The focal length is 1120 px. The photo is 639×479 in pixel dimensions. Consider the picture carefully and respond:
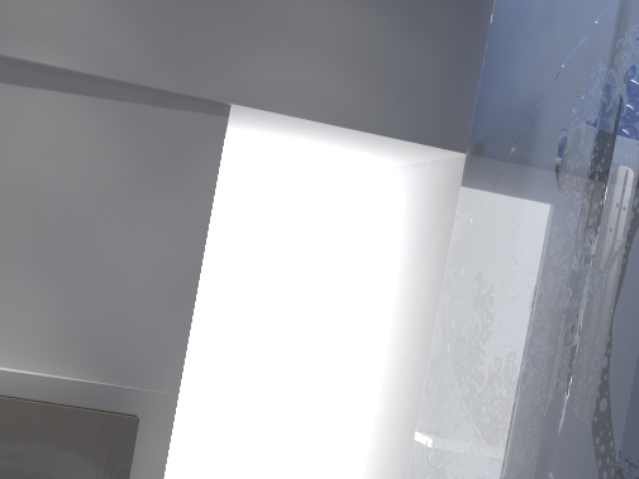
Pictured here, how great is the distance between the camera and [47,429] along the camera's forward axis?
3.80 m

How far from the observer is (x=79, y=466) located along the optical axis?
12.5 feet

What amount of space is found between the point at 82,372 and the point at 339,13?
1649 mm

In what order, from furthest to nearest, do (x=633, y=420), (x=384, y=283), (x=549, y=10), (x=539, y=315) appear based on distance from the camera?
(x=384, y=283)
(x=549, y=10)
(x=539, y=315)
(x=633, y=420)

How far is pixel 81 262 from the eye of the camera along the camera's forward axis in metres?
4.04

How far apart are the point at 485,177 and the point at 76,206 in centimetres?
150

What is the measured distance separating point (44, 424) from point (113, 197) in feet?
2.83

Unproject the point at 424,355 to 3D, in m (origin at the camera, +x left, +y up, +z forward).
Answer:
(-0.41, -0.46, 4.49)

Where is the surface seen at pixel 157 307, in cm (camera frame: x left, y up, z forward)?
(60, -25, 412)

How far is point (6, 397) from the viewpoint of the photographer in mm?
3822

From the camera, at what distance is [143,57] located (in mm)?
4058

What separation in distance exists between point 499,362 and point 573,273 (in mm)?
536

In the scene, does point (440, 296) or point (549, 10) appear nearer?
point (549, 10)

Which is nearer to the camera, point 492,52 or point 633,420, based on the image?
point 633,420

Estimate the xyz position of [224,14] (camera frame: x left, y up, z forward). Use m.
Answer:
(0.35, 0.83, 4.15)

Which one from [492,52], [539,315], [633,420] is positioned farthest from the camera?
[492,52]

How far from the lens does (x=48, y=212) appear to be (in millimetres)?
4014

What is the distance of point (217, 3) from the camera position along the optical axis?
4.14 metres

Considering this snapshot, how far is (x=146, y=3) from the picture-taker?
160 inches

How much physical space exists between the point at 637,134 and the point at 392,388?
1.90 metres

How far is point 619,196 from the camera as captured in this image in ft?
10.6

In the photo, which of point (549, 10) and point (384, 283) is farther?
point (384, 283)

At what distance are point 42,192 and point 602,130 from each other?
194 cm
